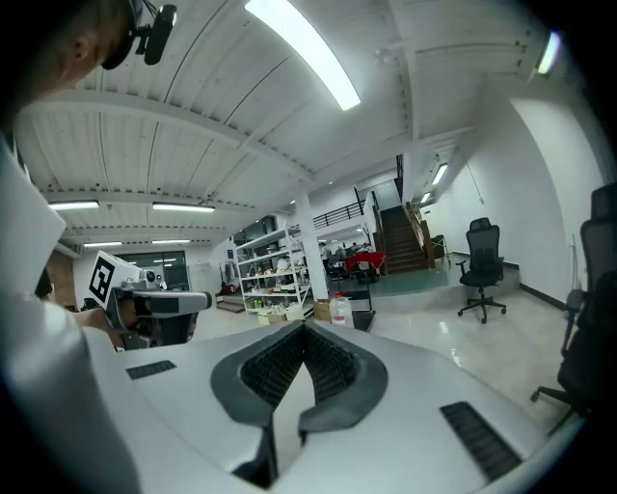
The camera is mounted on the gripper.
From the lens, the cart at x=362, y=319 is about 189.0 cm away.
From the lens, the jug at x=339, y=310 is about 166.5 cm away.
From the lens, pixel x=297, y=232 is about 315.6 cm away.
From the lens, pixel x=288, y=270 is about 273.3 cm away.
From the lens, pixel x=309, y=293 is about 334.0 cm away.
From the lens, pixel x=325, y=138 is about 186.1 cm away.
